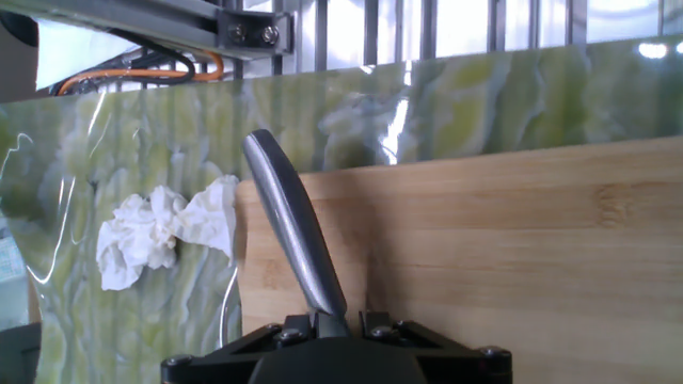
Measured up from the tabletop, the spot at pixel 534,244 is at 17 mm.
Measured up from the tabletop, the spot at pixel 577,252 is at 17 mm.
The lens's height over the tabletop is 264 mm.
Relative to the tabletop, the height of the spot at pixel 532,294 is 17 mm.
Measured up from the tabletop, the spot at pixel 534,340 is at 17 mm.
